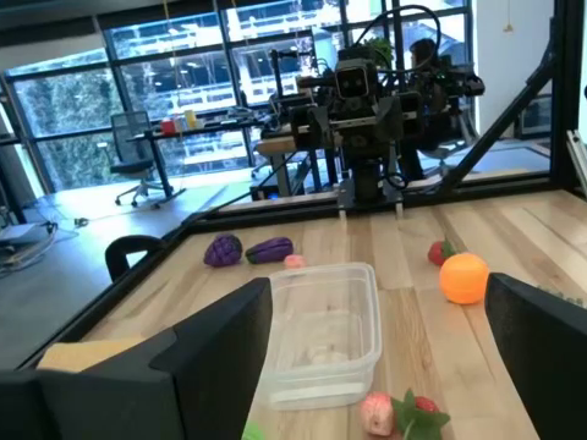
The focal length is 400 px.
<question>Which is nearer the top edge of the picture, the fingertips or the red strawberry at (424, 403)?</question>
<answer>The fingertips</answer>
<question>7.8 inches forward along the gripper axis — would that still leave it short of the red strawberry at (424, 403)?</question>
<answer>No</answer>
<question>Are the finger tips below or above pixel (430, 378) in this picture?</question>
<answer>Above</answer>
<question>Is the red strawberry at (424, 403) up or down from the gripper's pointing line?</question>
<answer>Down</answer>
